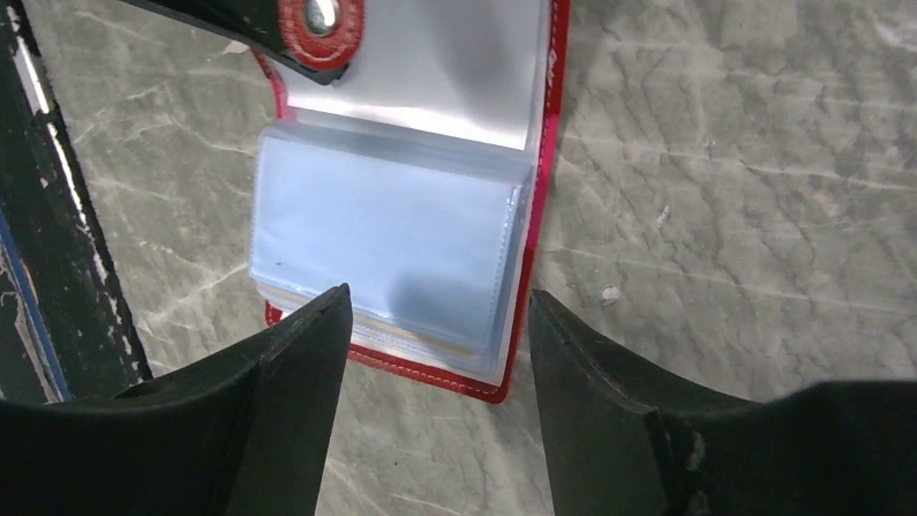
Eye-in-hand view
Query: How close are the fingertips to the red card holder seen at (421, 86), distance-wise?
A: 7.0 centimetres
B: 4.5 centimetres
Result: A
